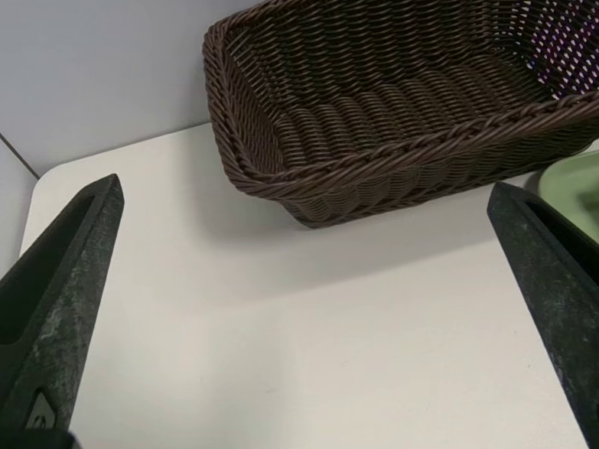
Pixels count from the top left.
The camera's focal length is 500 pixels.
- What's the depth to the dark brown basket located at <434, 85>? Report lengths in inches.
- 17.4 inches.
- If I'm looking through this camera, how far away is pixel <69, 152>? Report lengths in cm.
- 48.5 centimetres.
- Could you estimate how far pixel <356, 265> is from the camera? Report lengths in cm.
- 36.5 centimetres.
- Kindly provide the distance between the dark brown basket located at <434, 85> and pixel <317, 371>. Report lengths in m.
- 0.270 metres.
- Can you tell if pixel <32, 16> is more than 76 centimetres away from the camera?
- No.
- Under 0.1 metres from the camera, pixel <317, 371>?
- No.
